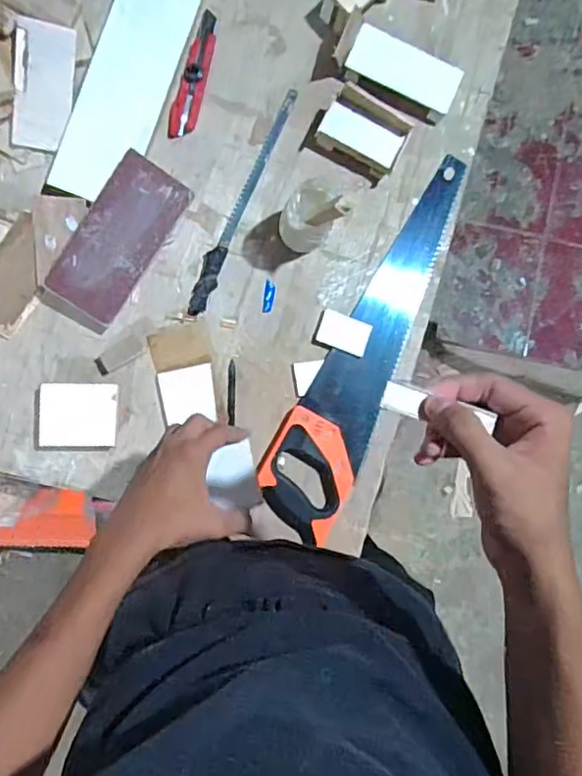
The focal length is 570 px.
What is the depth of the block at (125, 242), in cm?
68.6
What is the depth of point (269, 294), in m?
0.728
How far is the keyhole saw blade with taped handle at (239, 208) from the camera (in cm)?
72.1
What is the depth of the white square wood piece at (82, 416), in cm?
68.8
